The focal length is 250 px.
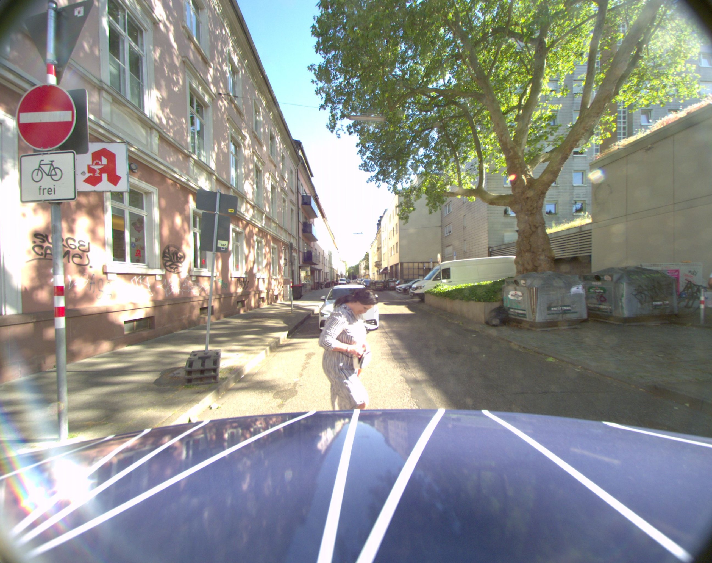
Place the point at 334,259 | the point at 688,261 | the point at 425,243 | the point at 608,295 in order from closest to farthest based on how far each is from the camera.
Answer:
the point at 608,295
the point at 688,261
the point at 425,243
the point at 334,259

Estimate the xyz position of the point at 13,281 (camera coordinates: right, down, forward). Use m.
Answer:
(-4.89, -0.03, 3.56)

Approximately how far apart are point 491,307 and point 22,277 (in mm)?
10471

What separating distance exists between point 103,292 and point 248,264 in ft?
22.4

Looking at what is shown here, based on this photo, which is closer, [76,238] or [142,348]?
[76,238]

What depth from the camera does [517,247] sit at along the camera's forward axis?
11.9 m

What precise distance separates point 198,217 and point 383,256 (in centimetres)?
5045

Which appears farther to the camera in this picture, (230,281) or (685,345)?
(230,281)

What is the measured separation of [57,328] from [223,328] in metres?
4.07

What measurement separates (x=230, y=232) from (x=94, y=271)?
18.4ft

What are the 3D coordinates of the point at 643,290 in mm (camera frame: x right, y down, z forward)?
(7748, 163, 6771)

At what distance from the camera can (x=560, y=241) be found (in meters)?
15.3

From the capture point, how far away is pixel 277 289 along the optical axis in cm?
1584

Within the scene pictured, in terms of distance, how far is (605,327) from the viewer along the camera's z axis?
751 cm

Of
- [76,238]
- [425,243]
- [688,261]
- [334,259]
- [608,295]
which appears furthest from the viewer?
[334,259]

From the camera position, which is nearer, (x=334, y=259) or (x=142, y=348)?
(x=142, y=348)

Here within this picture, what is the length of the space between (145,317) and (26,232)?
8.29ft

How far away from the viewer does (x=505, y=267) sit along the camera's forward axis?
51.4 ft

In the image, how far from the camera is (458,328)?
29.1 feet

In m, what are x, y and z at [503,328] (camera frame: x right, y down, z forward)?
(4.57, 1.36, 7.81)

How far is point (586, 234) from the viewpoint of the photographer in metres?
13.7

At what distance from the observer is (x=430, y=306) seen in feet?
46.8

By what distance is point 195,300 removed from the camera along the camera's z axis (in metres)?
7.64
